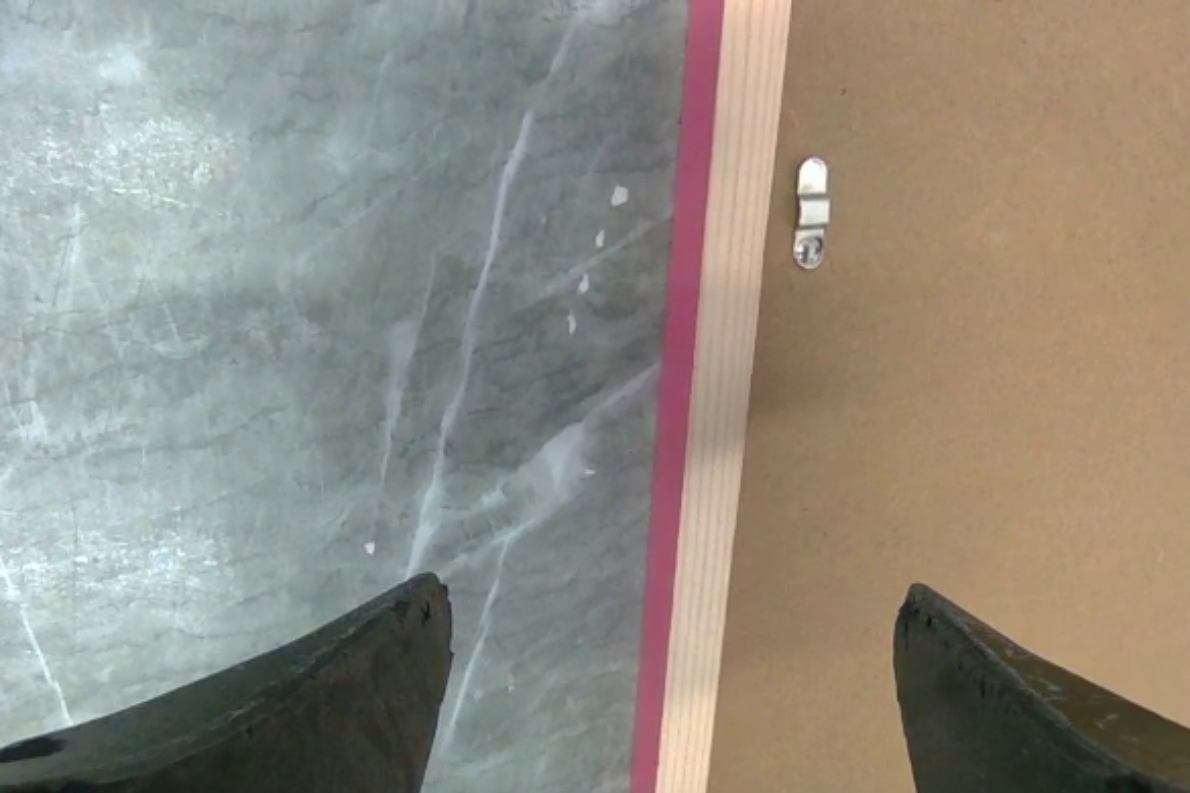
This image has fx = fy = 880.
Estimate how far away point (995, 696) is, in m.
0.097
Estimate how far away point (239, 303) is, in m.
0.170
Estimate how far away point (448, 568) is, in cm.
20.4
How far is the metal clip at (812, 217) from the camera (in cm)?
19.8
